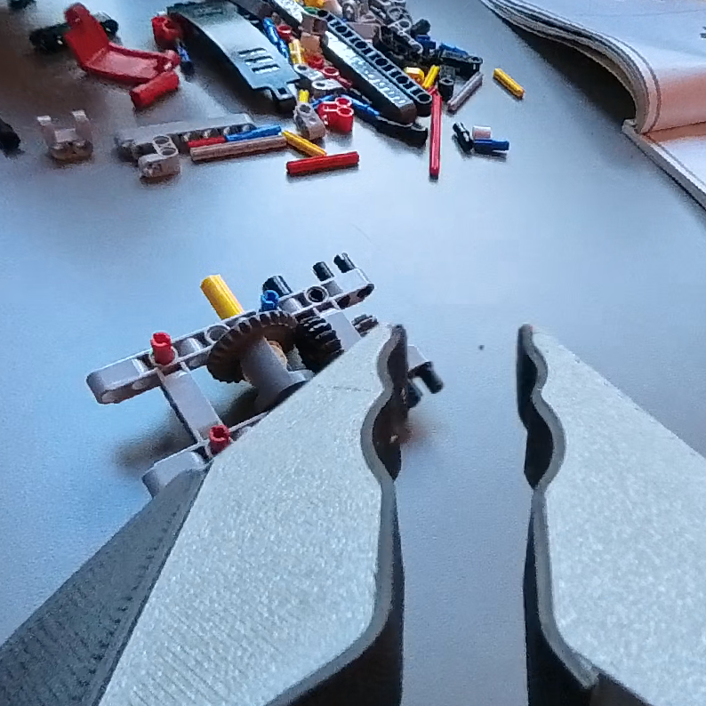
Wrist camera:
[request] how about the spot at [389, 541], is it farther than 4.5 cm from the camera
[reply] Yes
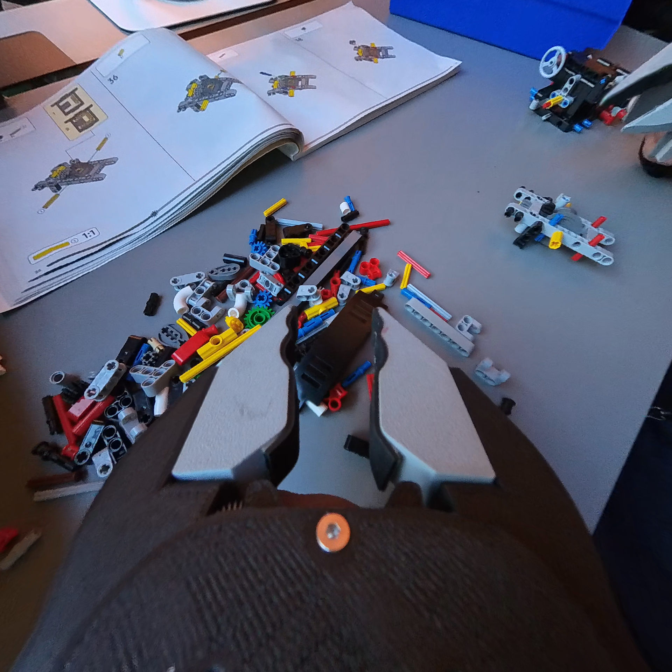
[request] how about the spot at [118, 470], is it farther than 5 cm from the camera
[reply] Yes
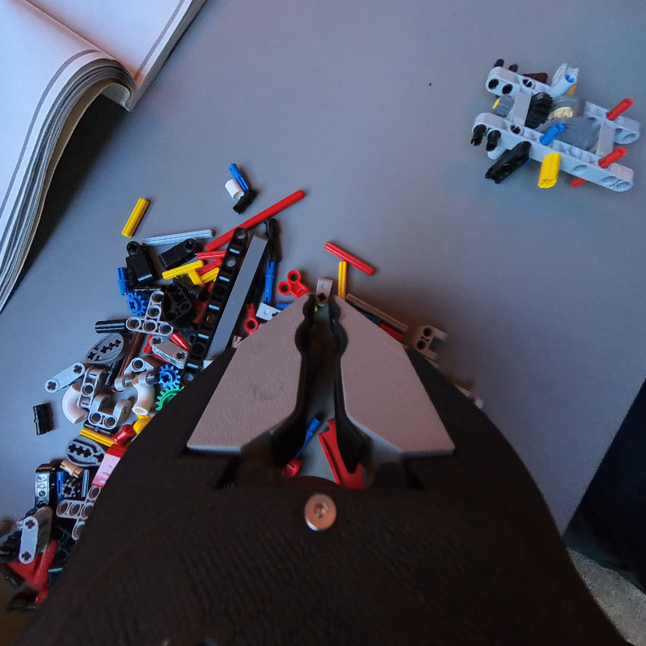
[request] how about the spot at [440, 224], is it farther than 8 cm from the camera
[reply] Yes
